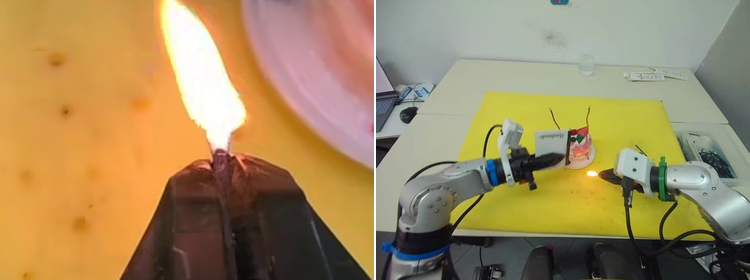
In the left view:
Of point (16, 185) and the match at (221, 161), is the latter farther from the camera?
no
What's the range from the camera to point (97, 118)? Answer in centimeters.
16.8 centimeters
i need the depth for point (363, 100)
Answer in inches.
7.0 inches
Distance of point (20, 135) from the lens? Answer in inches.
6.3 inches
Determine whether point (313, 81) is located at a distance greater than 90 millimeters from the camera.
yes
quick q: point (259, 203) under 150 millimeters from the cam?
yes
